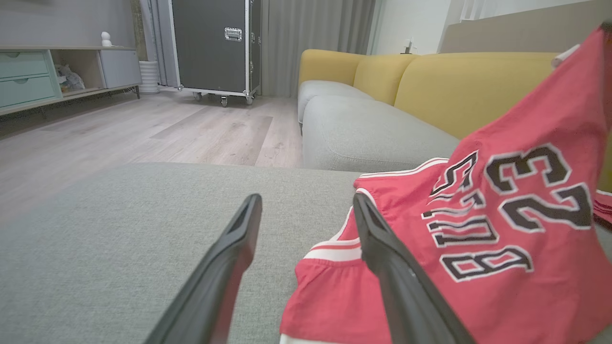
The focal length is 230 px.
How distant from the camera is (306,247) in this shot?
0.781 feet

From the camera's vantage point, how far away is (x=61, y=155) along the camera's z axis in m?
1.136

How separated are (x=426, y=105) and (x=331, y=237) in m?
1.215

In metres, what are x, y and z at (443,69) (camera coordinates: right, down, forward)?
(0.659, -0.548, 1.102)

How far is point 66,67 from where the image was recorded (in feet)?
5.738

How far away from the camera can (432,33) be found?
169.1cm

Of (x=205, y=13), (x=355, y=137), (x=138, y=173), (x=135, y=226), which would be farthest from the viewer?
(x=205, y=13)

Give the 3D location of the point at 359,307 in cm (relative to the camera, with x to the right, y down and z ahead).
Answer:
(4.2, 9.7, 18.1)

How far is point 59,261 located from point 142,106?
97.43 inches

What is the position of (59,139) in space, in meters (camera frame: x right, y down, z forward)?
(-1.465, -0.259, 1.315)

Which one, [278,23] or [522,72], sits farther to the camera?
[278,23]

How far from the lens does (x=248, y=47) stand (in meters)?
2.205

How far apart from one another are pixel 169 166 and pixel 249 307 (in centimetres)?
32.3

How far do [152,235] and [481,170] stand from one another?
34.2 centimetres

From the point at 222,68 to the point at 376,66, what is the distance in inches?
57.05

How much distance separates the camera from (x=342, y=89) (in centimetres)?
197.5

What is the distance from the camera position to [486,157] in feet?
0.769

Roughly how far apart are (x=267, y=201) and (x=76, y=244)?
0.657 feet

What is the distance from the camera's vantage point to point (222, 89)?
236.2 cm

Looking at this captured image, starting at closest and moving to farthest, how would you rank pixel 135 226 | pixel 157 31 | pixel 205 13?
pixel 135 226 → pixel 205 13 → pixel 157 31

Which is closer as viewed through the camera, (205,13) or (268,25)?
(205,13)

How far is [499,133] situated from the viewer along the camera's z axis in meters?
0.245
